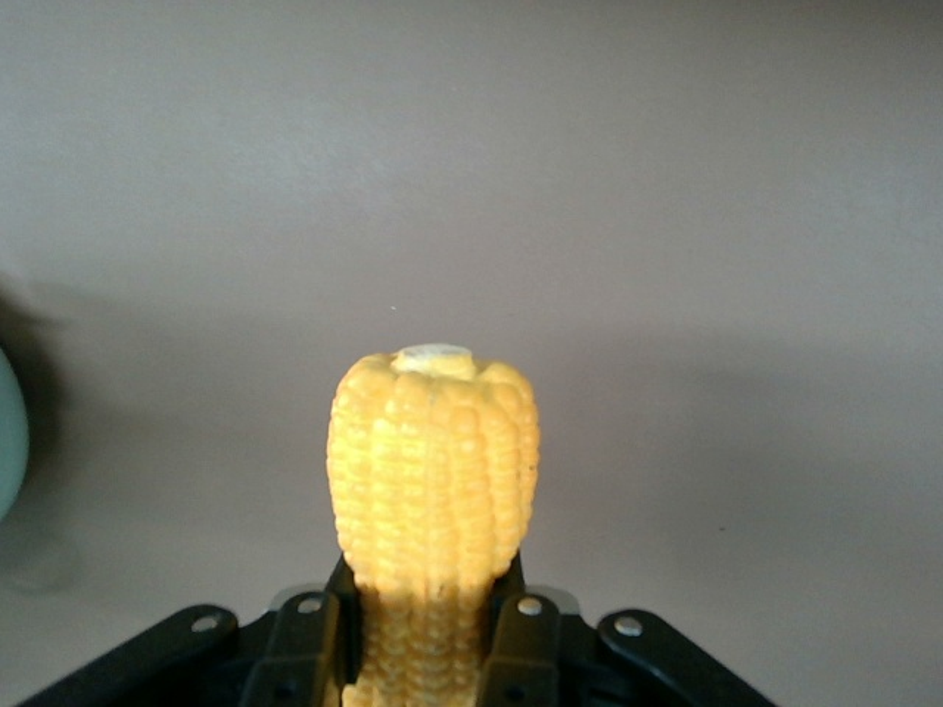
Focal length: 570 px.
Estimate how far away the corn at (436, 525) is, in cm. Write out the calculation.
Physical size ≈ 4.3 cm
Edge pixels: (336, 525), (526, 525)
Apparent size = 526 − 336 = 190 px
Depth = focal length × physical size / apparent size = 570 × 4.3 / 190 = 12.9 cm
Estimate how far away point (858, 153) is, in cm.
34.2
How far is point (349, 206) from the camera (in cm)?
38.3
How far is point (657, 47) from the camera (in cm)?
34.3
